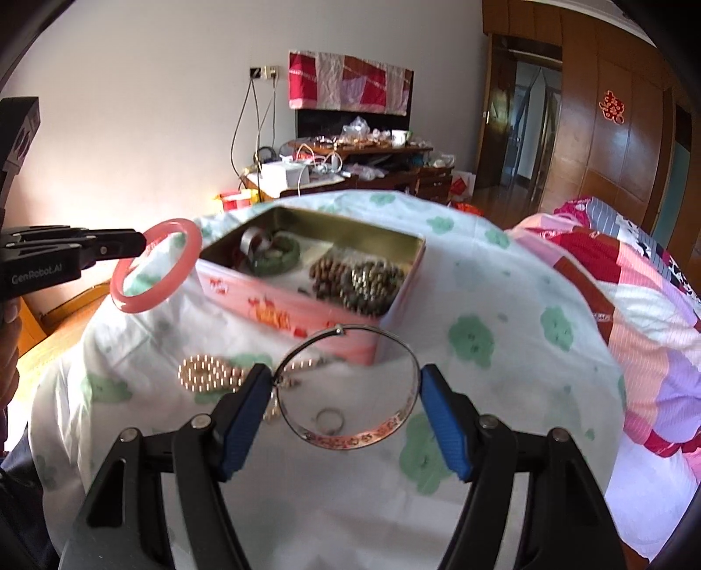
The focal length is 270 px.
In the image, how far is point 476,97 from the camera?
1.972 metres

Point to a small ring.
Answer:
[330,420]

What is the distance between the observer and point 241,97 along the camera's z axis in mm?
1065

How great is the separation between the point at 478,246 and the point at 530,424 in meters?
0.263

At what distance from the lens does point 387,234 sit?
0.291m

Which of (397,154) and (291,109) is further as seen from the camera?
(397,154)

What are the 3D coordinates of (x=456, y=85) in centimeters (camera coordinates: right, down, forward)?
(106.0, -198.5, 173.5)

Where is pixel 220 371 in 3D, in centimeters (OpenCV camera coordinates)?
(-9.2, 5.5, 18.1)

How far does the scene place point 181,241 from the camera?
313mm

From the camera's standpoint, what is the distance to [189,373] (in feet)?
0.586

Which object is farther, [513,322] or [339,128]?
[339,128]

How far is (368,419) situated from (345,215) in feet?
1.031

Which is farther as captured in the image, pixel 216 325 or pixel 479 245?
pixel 479 245

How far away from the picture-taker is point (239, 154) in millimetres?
1262

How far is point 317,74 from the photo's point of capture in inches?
41.55

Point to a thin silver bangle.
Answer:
(351, 439)

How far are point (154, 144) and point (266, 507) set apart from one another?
5.020 ft

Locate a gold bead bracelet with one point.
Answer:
(206, 373)

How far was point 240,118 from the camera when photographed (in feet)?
3.729

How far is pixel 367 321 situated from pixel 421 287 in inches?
4.95
